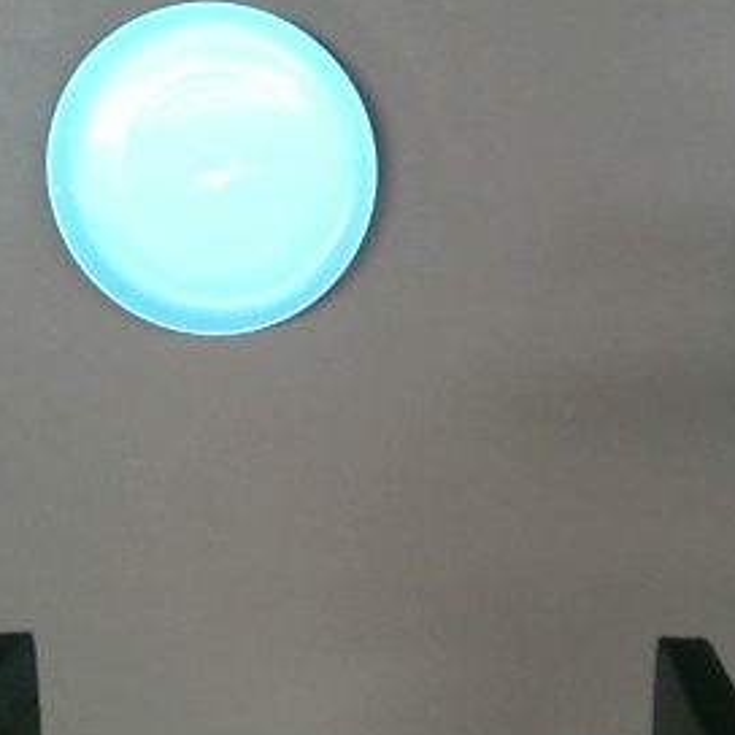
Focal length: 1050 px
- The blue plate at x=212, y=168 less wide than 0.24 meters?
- yes
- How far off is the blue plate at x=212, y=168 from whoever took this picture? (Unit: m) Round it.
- 0.59 meters from the camera.
